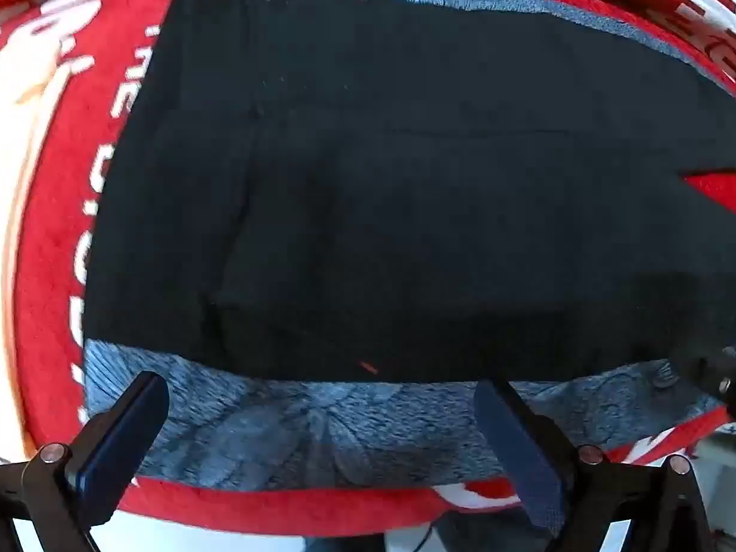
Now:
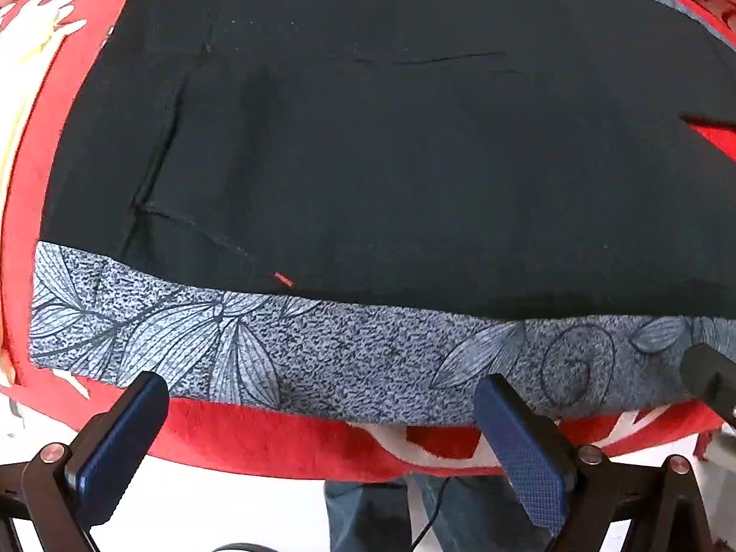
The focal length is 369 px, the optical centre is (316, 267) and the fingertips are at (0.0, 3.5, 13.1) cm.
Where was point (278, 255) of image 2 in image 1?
[359, 341]
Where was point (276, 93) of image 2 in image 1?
[336, 161]
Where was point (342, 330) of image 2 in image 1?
[427, 410]
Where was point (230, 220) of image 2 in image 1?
[307, 308]
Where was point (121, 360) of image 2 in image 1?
[201, 461]
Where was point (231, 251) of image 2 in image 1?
[311, 341]
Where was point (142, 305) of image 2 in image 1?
[222, 405]
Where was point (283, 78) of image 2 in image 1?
[342, 144]
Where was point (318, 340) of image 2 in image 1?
[407, 422]
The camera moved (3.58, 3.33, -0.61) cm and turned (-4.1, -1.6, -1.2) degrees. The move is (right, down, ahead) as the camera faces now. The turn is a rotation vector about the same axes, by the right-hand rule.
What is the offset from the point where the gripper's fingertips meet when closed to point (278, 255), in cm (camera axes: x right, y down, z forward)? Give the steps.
Match in image 1: (359, 341)
Lens distortion: small
With the camera's turn undone = (359, 341) rotated by (4.1, 1.6, 1.2) degrees = (368, 315)
Parallax in x = 368 − 278 = 90 px
Pixels from centre = 368 − 316 = 52 px
Depth = (focal length × move right − pixels from centre × move ahead) ÷ parallax = (369 × 3.58 − 52 × (-0.61)) ÷ 90 = (1321.02 − (-31.72)) ÷ 90 = 1352.74 ÷ 90 = 15.0 cm
Right of the camera = (x − centre x) × depth ÷ focal length = (278 − 316) × 15.0 ÷ 369 = -1.5 cm
Down from the camera = (y − centre y) × depth ÷ focal length = (255 − 267) × 15.0 ÷ 369 = -0.5 cm
From the fingertips = (right, down, depth) − fingertips = (-1.5, -0.5, 15.0) − (0.0, 3.5, 13.1) = (-1.5, -4.0, 1.9) cm
Would closing now pinch that exact spot? no
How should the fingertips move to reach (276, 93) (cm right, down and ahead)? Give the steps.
Match in image 1: (336, 161)
Lens distortion: significant, but it mostly cancels in the depth
With the camera's turn undone = (336, 161) rotated by (4.1, 1.6, 1.2) degrees = (350, 132)
Parallax in x = 350 − 276 = 74 px
Pixels from centre = 350 − 316 = 34 px
Depth = (focal length × move right − pixels from centre × move ahead) ÷ parallax = (369 × 3.58 − 34 × (-0.61)) ÷ 74 = (1321.02 − (-20.74)) ÷ 74 = 1341.76 ÷ 74 = 18.1 cm
Right of the camera ≈ -2.2 cm
Down from the camera ≈ -9.3 cm
From the fingertips = (right, down, depth) − fingertips = (-2.2, -9.3, 18.1) − (0.0, 3.5, 13.1) = (-2.2, -12.8, 5.0) cm
Would closing now pinch that exact spot? no
